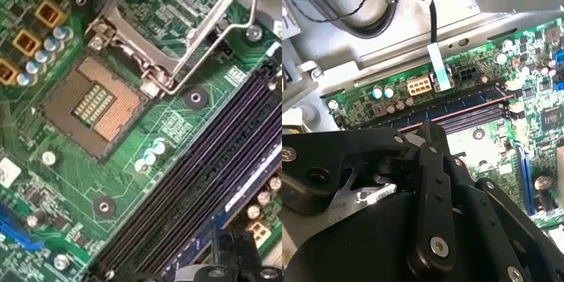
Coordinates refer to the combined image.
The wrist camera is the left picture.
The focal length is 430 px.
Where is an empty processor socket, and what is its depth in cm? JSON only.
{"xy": [99, 98], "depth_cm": 21.8}
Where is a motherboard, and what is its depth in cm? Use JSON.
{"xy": [71, 29], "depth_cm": 21.4}
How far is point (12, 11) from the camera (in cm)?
21.3
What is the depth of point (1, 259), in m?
0.230
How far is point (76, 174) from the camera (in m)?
0.223
